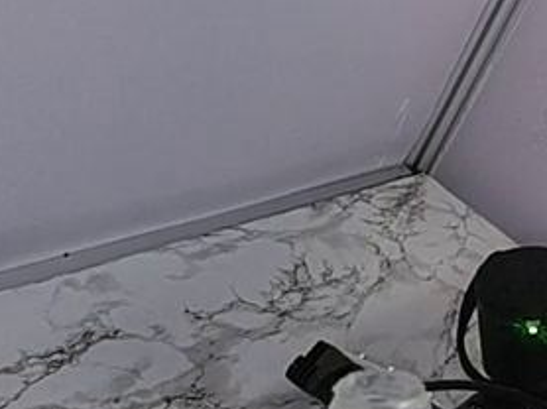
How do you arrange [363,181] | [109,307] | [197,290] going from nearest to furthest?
1. [109,307]
2. [197,290]
3. [363,181]

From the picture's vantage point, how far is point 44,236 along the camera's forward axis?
1.725ft

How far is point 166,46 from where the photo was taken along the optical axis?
0.494 m

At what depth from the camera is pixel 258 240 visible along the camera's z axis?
2.051 feet

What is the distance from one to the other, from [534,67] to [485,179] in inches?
6.76

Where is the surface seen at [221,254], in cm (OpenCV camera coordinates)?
(-4.6, 4.4, 59.0)

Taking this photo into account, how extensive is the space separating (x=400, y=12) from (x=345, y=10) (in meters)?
0.096

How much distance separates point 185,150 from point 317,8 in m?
0.174

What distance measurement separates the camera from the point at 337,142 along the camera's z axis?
76.0 cm

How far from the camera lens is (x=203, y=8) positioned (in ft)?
1.625

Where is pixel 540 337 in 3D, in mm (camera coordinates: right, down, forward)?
(131, 68, 308)

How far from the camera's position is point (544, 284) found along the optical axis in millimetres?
315

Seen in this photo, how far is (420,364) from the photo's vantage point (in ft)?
1.816

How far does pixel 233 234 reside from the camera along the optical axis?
0.620 metres

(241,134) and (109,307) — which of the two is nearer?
(109,307)

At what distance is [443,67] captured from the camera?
32.44 inches

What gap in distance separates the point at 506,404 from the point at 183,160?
14.18 inches

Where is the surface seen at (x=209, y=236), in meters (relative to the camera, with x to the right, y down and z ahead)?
(-0.059, 0.030, 0.608)

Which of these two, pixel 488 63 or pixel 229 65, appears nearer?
pixel 229 65

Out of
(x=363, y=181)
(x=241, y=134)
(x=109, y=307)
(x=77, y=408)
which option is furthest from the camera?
(x=363, y=181)

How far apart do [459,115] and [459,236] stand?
199 millimetres

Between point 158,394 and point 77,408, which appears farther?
point 158,394

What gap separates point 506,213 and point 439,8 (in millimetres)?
307
